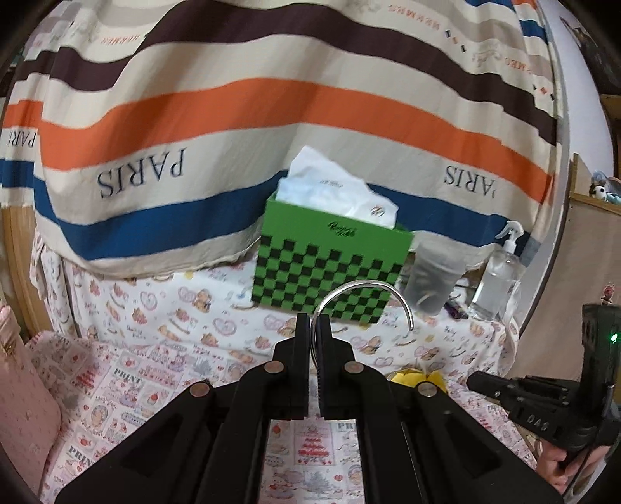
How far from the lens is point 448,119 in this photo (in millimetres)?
303

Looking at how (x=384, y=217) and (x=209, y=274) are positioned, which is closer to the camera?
(x=384, y=217)

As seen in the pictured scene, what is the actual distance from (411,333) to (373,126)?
0.330 m

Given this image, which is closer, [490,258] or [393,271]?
[393,271]

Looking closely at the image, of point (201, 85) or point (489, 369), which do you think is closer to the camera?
point (201, 85)

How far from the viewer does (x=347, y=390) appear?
0.242 ft

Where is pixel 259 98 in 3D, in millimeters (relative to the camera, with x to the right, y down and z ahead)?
(-57, -185, 226)

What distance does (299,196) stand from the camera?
0.908 feet

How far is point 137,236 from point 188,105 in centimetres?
17.8

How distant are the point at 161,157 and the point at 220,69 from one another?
0.129m

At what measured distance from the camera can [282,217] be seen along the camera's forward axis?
25.2cm

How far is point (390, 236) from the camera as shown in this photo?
262 millimetres

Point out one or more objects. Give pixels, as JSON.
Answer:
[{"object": "silver bangle", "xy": [368, 289]}]

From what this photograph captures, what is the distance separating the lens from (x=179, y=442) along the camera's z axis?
4.3cm

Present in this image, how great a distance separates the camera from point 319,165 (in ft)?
1.059

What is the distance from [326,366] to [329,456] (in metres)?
0.258

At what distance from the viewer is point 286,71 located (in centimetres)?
22.2

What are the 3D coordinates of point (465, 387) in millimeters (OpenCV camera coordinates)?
(345, 284, 385)
